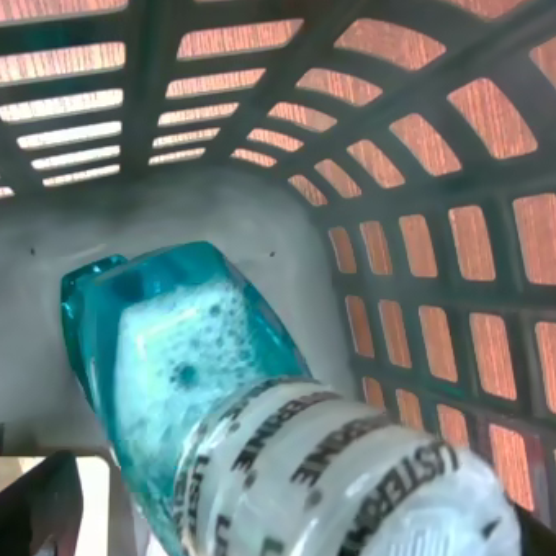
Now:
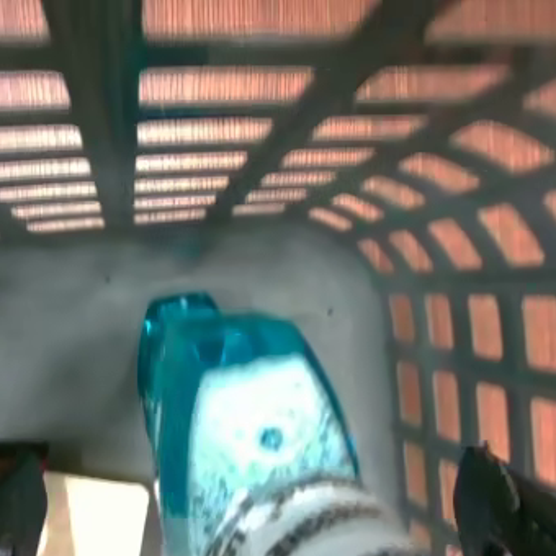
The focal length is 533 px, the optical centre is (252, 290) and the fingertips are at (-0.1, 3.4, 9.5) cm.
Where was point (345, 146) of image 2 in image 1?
[230, 69]
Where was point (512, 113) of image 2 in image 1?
[385, 6]
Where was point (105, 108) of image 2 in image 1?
out of view
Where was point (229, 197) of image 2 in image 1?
[132, 144]
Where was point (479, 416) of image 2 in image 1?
[425, 340]
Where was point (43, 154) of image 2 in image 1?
out of view
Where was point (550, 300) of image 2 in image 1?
[473, 209]
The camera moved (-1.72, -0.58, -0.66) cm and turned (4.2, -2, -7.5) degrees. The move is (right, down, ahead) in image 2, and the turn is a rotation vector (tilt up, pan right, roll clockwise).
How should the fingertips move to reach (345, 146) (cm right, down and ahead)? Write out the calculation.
Same point in image 1: (230, 69)
Lens distortion: small
Corrected for the turn = (230, 69) rotated by (-4.2, 2, 7.5) degrees = (275, 114)
Shift in x = 275 - 345 = -70 px
Pixels from centre = 275 - 252 = 23 px
Depth = (focal length · move right - pixels from centre · move ahead) / shift = (533 · (-1.72) - 23 · (-0.66)) / (-70) = (-916.76 - (-15.18)) / (-70) = -901.58 / (-70) = 12.9 cm
Right of the camera = (x - centre x) · depth / focal length = (345 - 252) · 12.9 / 533 = 2.3 cm
Down from the camera = (y - centre y) · depth / focal length = (146 - 290) · 12.9 / 533 = -3.5 cm
Offset = (right, down, depth) - fingertips = (2.3, -3.5, 12.9) - (-0.1, 3.4, 9.5) = (2.4, -6.9, 3.4) cm
Between the fingers? no
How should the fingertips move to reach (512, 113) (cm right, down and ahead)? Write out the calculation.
Same point in image 1: (385, 6)
Lens distortion: small
Corrected for the turn = (385, 6) rotated by (-4.2, 2, 7.5) degrees = (433, 72)
Shift in x = 433 - 512 = -79 px
Pixels from centre = 433 - 252 = 181 px
Depth = (focal length · move right - pixels from centre · move ahead) / shift = (533 · (-1.72) - 181 · (-0.66)) / (-79) = (-916.76 - (-119.46)) / (-79) = -797.3 / (-79) = 10.1 cm
Right of the camera = (x - centre x) · depth / focal length = (512 - 252) · 10.1 / 533 = 4.9 cm
Down from the camera = (y - centre y) · depth / focal length = (113 - 290) · 10.1 / 533 = -3.4 cm
Offset = (right, down, depth) - fingertips = (4.9, -3.4, 10.1) - (-0.1, 3.4, 9.5) = (5.0, -6.8, 0.6) cm
Between the fingers? no
